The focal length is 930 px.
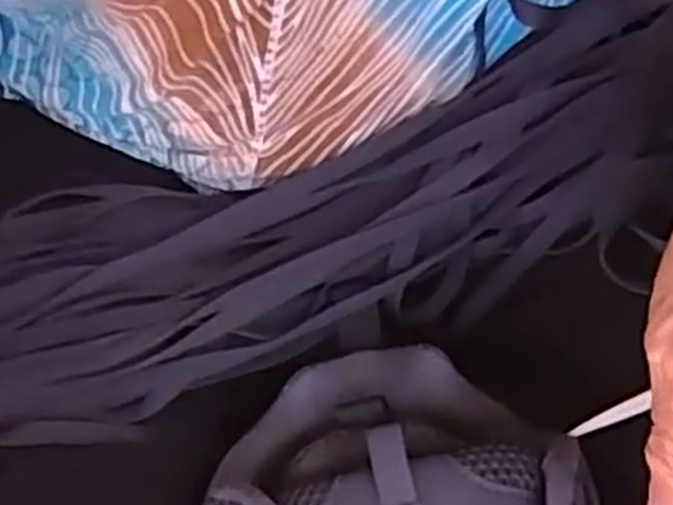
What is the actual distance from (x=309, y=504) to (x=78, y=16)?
17.3 cm

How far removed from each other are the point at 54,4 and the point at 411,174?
131mm

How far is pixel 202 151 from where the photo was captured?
0.333m

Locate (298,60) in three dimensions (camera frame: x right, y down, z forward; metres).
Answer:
(-0.013, -0.064, 0.313)

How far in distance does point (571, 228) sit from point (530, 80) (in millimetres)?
52

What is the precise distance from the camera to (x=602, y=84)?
319mm

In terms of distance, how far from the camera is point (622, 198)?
1.022 feet

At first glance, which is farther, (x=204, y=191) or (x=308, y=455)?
(x=204, y=191)

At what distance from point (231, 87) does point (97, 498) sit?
0.147m

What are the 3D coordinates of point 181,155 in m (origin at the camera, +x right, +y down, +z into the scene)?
(-0.056, -0.035, 0.334)

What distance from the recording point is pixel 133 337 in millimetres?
306

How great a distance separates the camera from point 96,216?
1.064 feet

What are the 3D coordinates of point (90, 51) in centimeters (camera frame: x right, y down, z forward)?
(-8.4, -6.8, 31.6)

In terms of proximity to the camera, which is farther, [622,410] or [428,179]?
[428,179]

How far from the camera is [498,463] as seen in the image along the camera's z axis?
0.273 meters

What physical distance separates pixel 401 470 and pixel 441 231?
89 mm

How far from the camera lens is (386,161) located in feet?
1.061

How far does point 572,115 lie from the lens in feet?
1.035

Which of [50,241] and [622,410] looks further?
[50,241]

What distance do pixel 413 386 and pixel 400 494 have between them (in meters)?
0.058

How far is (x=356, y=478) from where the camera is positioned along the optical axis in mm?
272
